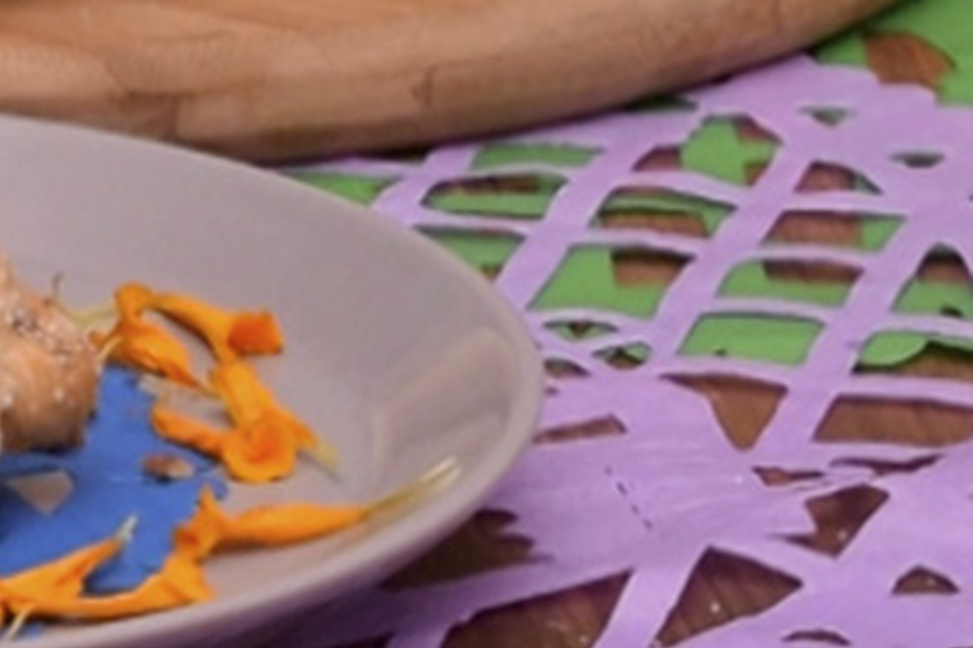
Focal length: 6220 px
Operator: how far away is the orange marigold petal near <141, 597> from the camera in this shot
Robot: about 67.2cm
